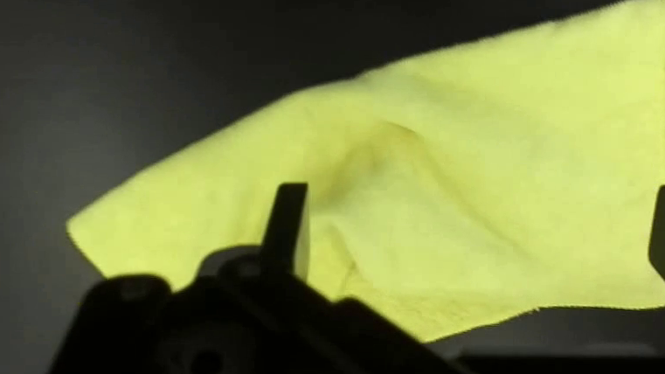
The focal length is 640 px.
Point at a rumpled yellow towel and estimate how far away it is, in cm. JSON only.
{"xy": [481, 148], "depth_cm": 34.2}
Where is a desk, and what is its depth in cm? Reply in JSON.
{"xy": [61, 17], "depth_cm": 38.4}
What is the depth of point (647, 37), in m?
0.330
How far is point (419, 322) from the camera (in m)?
0.366
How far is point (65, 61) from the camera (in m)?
0.389
